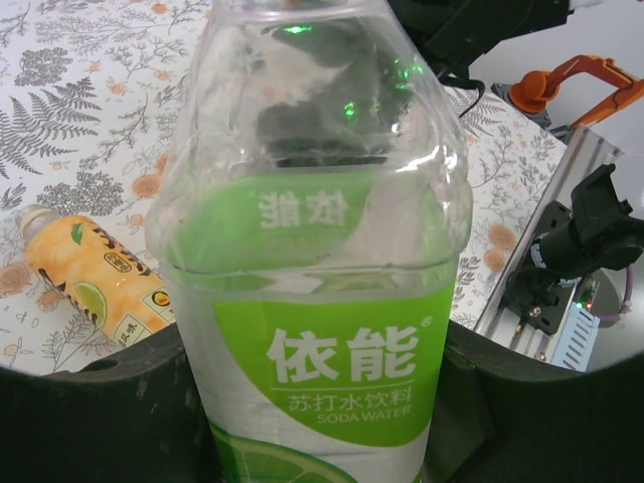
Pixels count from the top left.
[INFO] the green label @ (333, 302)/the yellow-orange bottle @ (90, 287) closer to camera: The green label
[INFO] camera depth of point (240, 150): 70 millimeters
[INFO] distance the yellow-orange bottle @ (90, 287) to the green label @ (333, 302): 300 millimeters
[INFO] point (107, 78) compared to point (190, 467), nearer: Point (190, 467)
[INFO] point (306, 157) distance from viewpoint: 68 millimeters
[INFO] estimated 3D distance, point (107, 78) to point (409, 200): 525 millimeters
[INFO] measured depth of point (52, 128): 424 millimeters
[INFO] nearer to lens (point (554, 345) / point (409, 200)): Point (409, 200)
